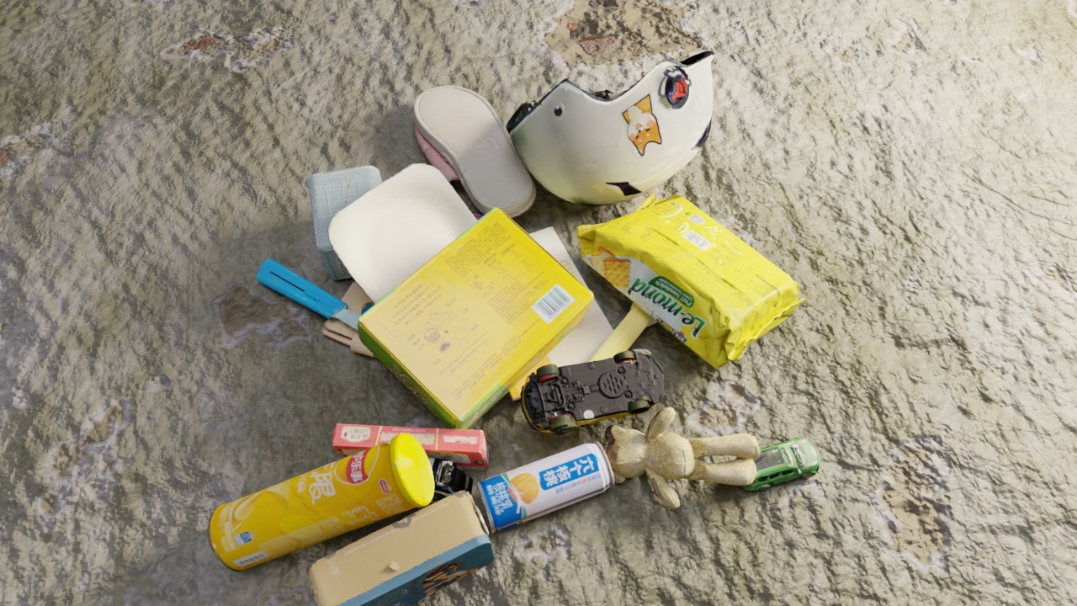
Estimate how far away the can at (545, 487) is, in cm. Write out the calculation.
Edges: (483, 508), (608, 462)
Real span ≈ 13.7 cm
Span in the image = √((608 - 483)² + (508 - 462)²) = 133 px
Focal length ≈ 770 px
Distance from the camera = focal length · real span / span in the image = 770 · 13.7 / 133 = 79.3 cm
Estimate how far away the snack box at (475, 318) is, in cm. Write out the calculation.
Edges: (405, 386), (545, 251)
Real span ≈ 21.3 cm
Span in the image = √((545 - 405)² + (386 - 251)²) = 194 px
Distance from the camera = focal length · real span / span in the image = 770 · 21.3 / 194 = 84.5 cm
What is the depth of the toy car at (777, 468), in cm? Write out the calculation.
Edges: (743, 487), (819, 467)
Real span ≈ 8.2 cm
Span in the image = √((819 - 743)² + (487 - 467)²) = 79 px
Distance from the camera = focal length · real span / span in the image = 770 · 8.2 / 79 = 79.9 cm
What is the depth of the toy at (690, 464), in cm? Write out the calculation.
Edges: (605, 451), (760, 451)
Real span ≈ 15.9 cm
Span in the image = 760 - 605 = 155 px
Distance from the camera = focal length · real span / span in the image = 770 · 15.9 / 155 = 79.0 cm
